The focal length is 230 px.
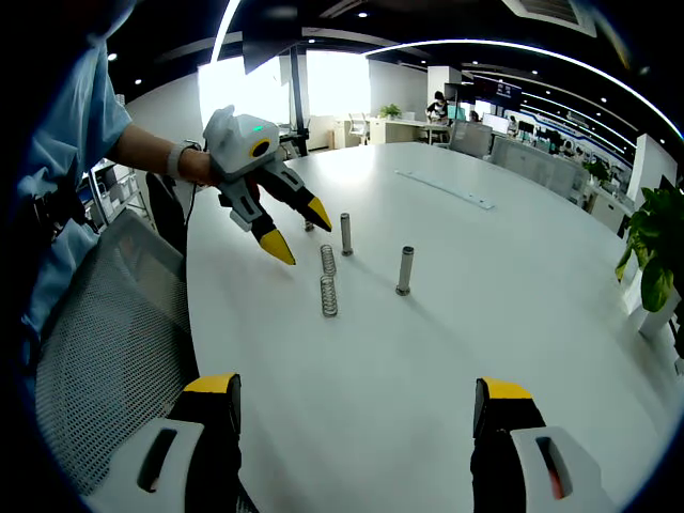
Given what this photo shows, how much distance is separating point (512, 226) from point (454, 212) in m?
0.130

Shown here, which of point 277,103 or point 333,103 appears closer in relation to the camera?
point 277,103

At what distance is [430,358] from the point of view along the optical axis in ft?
0.623

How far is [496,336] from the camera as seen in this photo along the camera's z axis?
198 millimetres

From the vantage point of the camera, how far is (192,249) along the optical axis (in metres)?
0.351

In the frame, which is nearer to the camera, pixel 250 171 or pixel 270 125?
pixel 270 125

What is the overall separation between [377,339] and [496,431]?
0.510 ft

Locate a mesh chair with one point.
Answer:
[96,353]

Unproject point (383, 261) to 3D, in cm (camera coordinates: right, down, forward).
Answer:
(4.2, -1.5, 29.7)

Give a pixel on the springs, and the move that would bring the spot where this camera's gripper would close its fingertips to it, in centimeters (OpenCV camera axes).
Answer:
(329, 296), offset (-2.8, -3.6, 12.2)

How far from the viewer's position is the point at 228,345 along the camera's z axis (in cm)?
20.5

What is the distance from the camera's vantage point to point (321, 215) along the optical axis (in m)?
0.292

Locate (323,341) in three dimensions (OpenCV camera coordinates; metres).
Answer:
(-0.027, 0.066, 0.211)

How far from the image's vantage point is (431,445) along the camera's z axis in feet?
0.426

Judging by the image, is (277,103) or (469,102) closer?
(277,103)

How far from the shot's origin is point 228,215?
44.7cm

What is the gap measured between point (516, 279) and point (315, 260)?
286mm

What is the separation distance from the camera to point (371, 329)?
219mm

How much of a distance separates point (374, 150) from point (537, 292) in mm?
861
